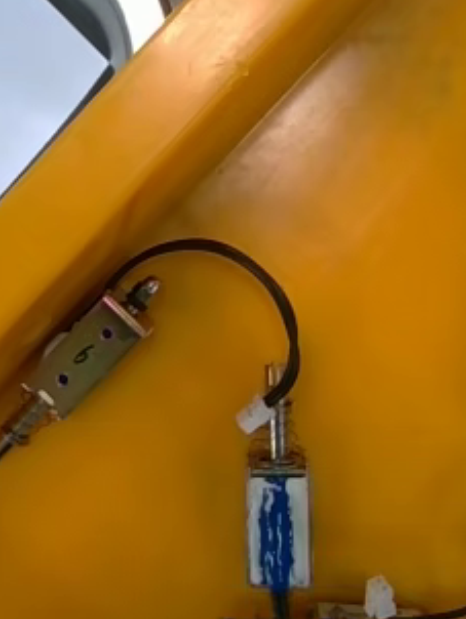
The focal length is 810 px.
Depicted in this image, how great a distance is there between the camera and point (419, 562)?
209 millimetres

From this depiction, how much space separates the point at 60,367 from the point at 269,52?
0.091 m

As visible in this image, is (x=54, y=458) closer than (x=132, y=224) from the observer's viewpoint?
No

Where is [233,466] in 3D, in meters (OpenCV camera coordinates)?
(0.000, 0.039, 0.205)

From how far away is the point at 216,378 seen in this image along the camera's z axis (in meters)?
0.202

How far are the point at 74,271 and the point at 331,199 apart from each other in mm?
77

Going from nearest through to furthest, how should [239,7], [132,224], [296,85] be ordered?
[239,7], [132,224], [296,85]

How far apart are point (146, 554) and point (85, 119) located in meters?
0.122

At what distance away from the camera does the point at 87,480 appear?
0.205 meters

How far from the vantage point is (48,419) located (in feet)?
0.644

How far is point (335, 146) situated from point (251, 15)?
7.1 cm

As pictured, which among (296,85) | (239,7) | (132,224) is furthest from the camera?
(296,85)

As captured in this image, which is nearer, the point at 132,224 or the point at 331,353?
the point at 132,224

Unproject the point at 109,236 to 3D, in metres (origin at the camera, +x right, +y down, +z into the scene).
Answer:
(-0.023, -0.013, 0.146)

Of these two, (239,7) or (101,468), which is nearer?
(239,7)

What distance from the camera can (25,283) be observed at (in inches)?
5.25

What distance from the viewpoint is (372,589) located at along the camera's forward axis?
0.175 meters

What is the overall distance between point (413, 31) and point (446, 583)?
0.136m

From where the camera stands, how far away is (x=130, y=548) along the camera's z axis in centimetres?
20.7

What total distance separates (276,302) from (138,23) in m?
0.073

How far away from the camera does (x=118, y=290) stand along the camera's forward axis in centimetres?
19.7

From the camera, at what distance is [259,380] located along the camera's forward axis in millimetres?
203

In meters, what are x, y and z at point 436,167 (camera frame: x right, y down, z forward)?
(0.049, -0.035, 0.197)
